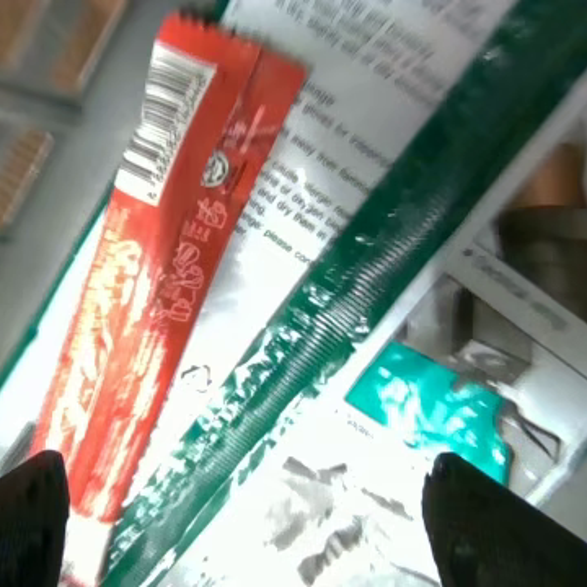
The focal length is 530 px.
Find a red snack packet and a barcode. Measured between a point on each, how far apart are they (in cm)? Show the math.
Red snack packet: at (222, 92), depth ≈ 11.3 cm
Barcode: at (178, 74), depth ≈ 11.3 cm
Difference across the image ≈ 1.0 cm
Depth difference = 11.3 - 11.3 = 0.0 cm
Total distance = sqrt(difference across the image^2 + depth difference^2) = sqrt(1.0^2 + 0.0^2) = 1.0 cm
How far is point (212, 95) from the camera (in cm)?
11.3
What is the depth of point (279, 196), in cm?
12.2
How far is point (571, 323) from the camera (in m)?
0.115
